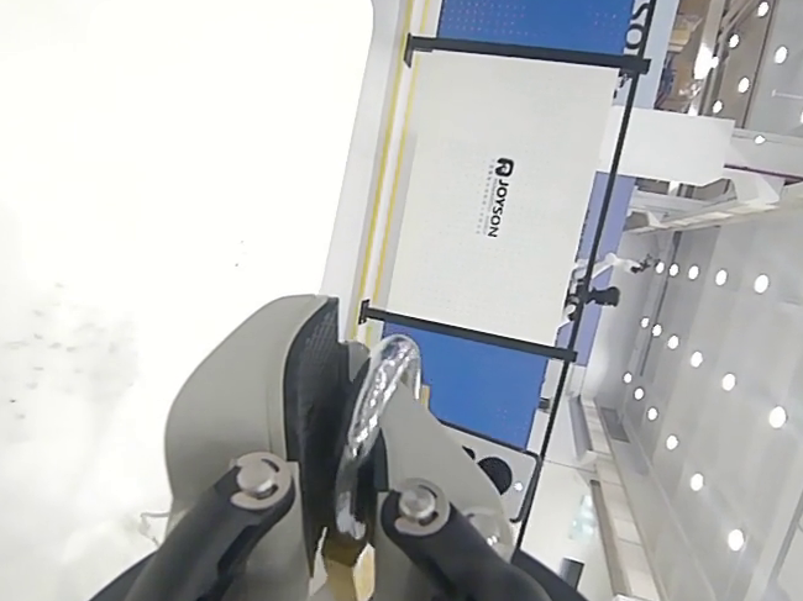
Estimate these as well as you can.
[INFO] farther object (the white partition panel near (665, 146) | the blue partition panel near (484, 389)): The white partition panel
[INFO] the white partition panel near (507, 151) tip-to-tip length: 135.0 cm
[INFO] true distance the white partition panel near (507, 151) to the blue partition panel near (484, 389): 124.4 cm
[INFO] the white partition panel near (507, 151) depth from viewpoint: 295.8 cm
